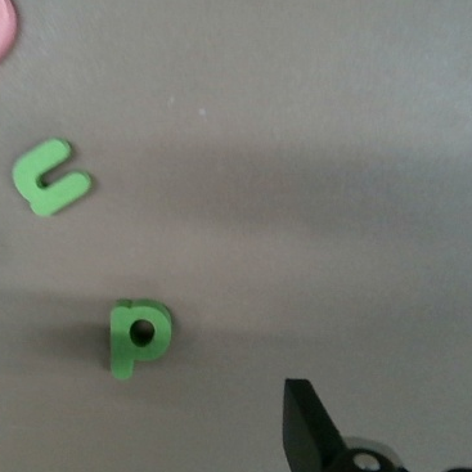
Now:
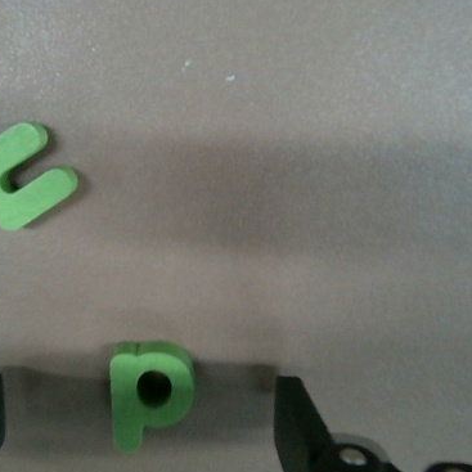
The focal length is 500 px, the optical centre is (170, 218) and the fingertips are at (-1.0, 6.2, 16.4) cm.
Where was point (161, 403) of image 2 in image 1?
[146, 342]
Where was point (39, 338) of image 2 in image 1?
[58, 296]
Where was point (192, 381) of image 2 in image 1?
[170, 328]
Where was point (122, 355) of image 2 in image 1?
[119, 308]
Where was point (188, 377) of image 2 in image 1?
[167, 325]
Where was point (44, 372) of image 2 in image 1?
[61, 320]
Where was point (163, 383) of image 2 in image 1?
[149, 328]
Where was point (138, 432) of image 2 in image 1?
[129, 364]
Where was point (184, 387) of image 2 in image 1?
[164, 332]
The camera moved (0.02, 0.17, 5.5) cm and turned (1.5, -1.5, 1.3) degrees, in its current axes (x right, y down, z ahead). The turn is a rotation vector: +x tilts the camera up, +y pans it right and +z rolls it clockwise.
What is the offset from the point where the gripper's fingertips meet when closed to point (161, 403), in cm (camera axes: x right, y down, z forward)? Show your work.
Match in image 1: (146, 342)
Lens distortion: small
Without the rotation = (146, 342) rotated by (-1.5, 1.5, -1.3) degrees = (162, 356)
Disparity in y = 356 - 403 = -47 px
Pixels from centre = 356 - 218 = 138 px
Depth = (focal length * move down - pixels from centre * move ahead) / disparity = (500 * 0.17 - 138 * 5.5) / (-47) = (85 - 759) / (-47) = -674 / (-47) = 14.3 cm
Right of the camera = (x - centre x) * depth / focal length = (161 - 170) * 14.3 / 500 = -0.3 cm
Down from the camera = (y - centre y) * depth / focal length = (403 - 218) * 14.3 / 500 = 5.3 cm
Offset = (right, down, depth) - fingertips = (-0.3, 5.3, 14.3) - (-1.0, 6.2, 16.4) = (0.7, -0.9, -2.1) cm
Between the fingers? maybe
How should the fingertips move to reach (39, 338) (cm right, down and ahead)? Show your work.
Match in image 1: (58, 296)
Lens distortion: small
Without the rotation = (58, 296) rotated by (-1.5, 1.5, -1.3) degrees = (73, 311)
Disparity in x = 73 - 39 = 34 px
Pixels from centre = 73 - 170 = -97 px
Depth = (focal length * move right - pixels from centre * move ahead) / disparity = (500 * 0.02 - (-97) * 5.5) / 34 = (10 - (-533.5)) / 34 = 543.5 / 34 = 16.0 cm
Right of the camera = (x - centre x) * depth / focal length = (39 - 170) * 16.0 / 500 = -4.2 cm
Down from the camera = (y - centre y) * depth / focal length = (338 - 218) * 16.0 / 500 = 3.8 cm
Offset = (right, down, depth) - fingertips = (-4.2, 3.8, 16.0) - (-1.0, 6.2, 16.4) = (-3.2, -2.4, -0.4) cm
Between the fingers? no
